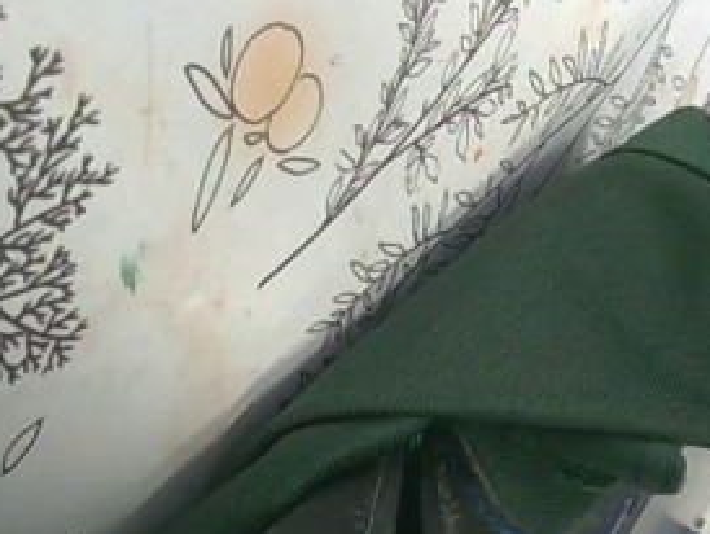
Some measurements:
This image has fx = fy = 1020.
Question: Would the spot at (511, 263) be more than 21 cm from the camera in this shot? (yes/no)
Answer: no

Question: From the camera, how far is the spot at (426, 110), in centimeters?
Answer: 12.6 cm

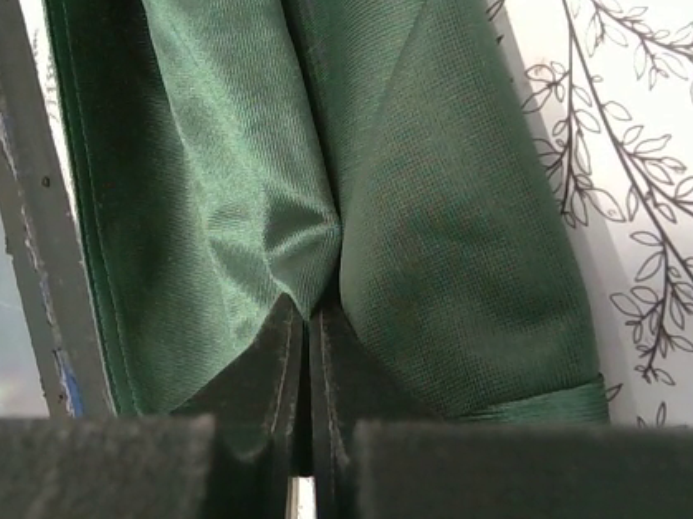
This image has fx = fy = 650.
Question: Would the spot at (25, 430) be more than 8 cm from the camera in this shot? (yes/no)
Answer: no

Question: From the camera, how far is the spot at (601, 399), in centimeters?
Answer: 10.3 cm

